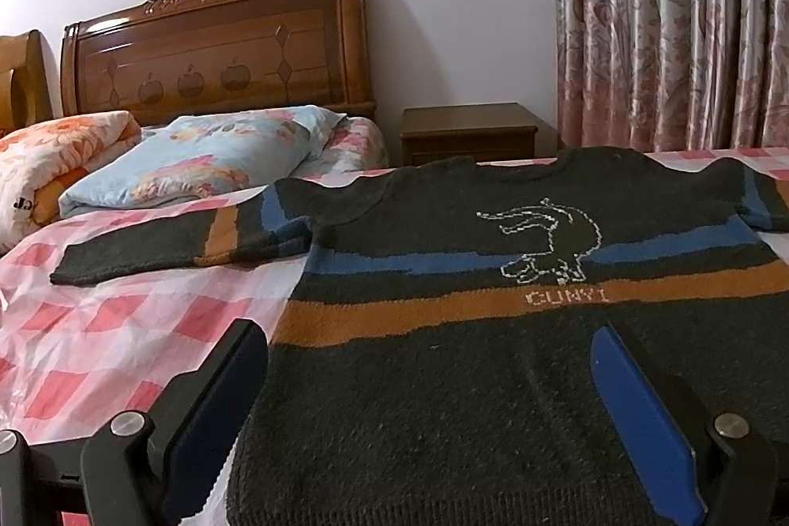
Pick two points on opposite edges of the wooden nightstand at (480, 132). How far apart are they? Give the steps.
Real size ≈ 44.9 cm
Endpoints: (400, 137), (536, 129)
Size in the image = √((536 - 400)² + (137 - 129)²) = 136 px
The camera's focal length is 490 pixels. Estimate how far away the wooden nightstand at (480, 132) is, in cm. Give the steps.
Depth = focal length · real size / size in the image = 490 · 44.9 / 136 = 161.8 cm
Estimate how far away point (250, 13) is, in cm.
168.9
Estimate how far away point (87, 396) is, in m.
0.255
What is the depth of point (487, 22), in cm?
176.8
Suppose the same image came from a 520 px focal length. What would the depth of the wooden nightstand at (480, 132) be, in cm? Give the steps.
Depth = focal length · real size / size in the image = 520 · 44.9 / 136 = 171.7 cm
